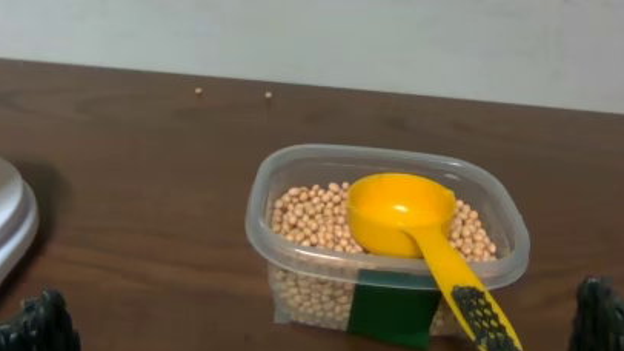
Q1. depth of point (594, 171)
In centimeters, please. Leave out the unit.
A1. 50.0

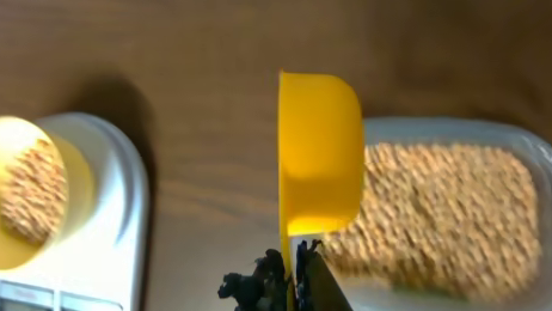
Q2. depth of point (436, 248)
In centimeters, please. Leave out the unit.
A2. 25.1

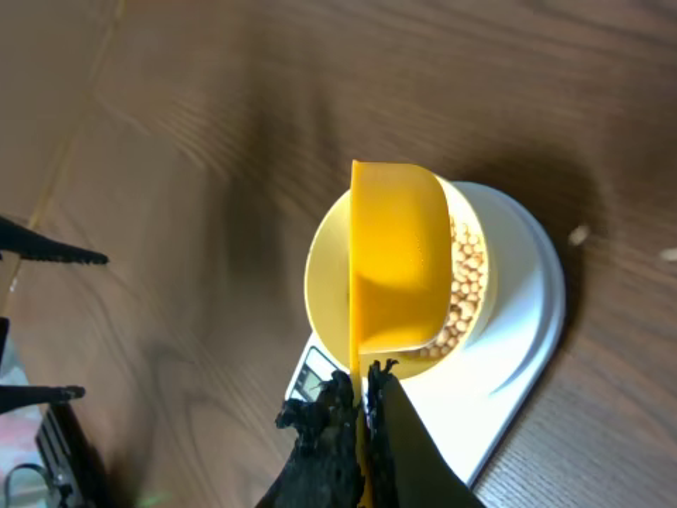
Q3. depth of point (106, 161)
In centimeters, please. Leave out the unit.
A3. 71.1

